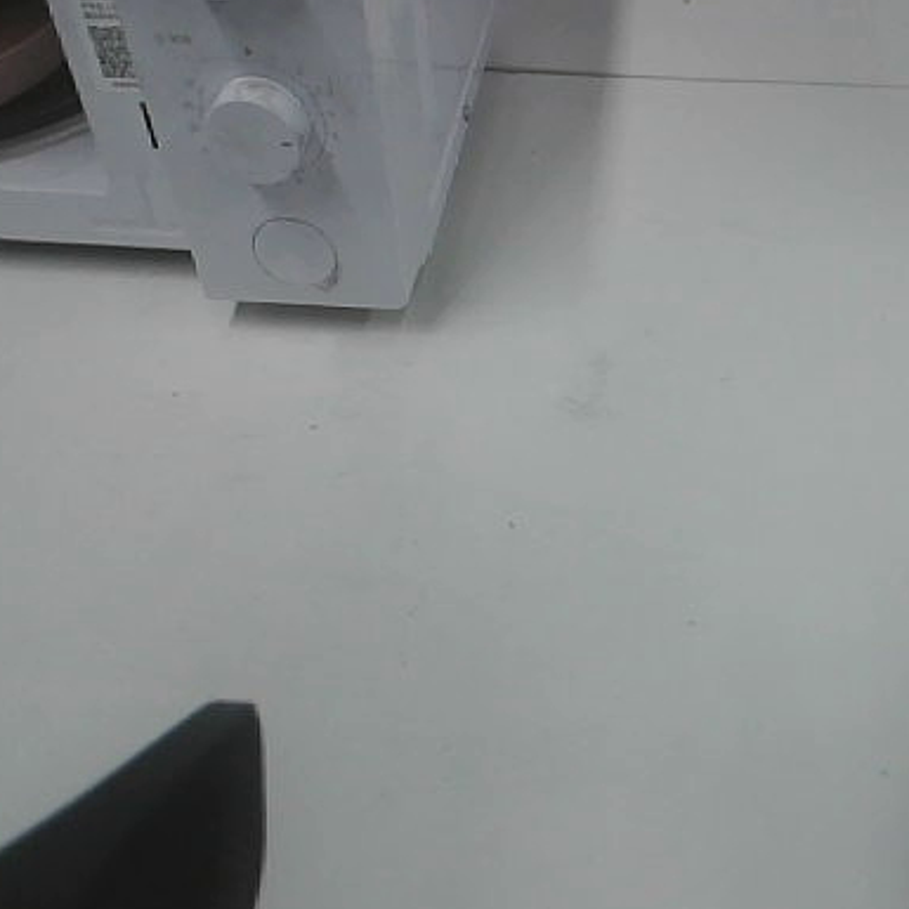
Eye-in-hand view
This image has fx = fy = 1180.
which way to nudge the arm for the microwave located at [263, 116], left or right
Left.

Distance of the microwave located at [263, 116] from the lens, in inches? Roughly is fine. Spell it out.
Seventeen inches.

